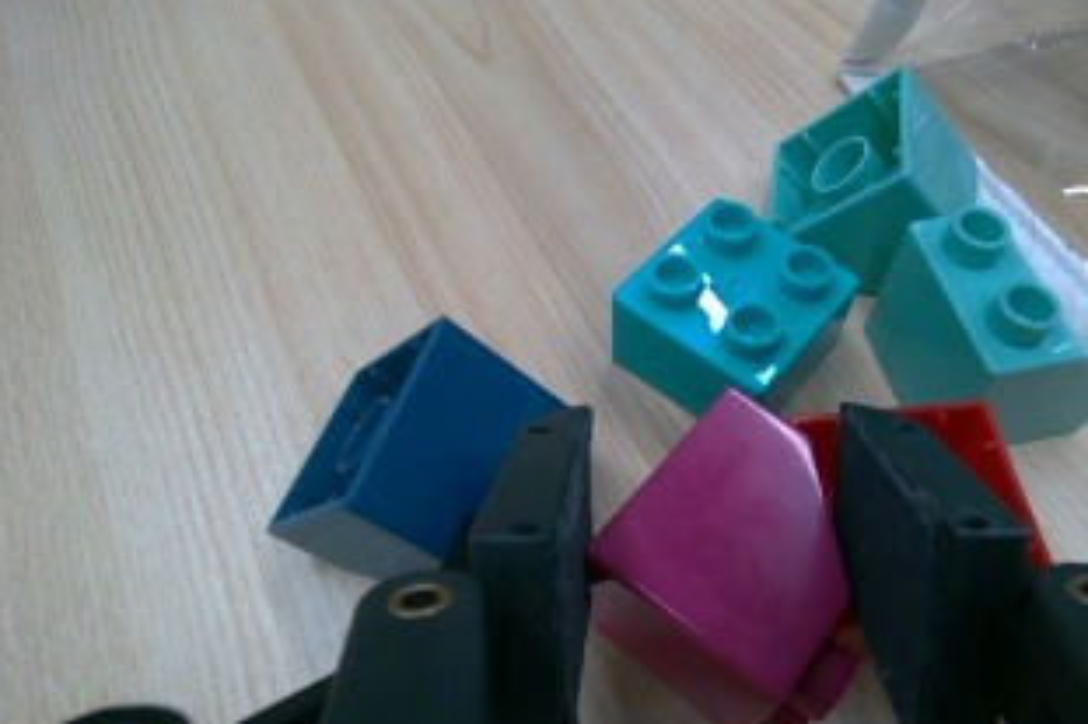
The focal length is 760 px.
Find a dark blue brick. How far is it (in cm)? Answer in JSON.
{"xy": [411, 442], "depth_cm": 10.2}
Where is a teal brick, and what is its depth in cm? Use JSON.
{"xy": [725, 309], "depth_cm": 12.9}
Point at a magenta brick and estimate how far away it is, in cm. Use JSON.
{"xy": [725, 554], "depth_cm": 8.7}
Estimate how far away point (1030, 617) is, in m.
0.07
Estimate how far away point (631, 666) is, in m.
0.12
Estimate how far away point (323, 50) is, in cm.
19.0
